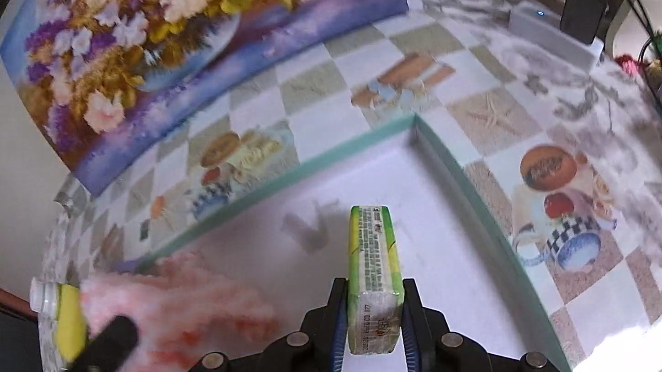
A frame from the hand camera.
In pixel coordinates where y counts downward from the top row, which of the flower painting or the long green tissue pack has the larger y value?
the long green tissue pack

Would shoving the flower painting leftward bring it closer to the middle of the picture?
no

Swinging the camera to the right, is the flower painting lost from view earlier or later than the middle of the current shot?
earlier

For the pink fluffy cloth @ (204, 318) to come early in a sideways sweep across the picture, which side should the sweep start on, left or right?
left

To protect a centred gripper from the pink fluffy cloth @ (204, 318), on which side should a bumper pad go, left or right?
left

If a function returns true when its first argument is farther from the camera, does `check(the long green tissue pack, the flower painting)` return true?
no

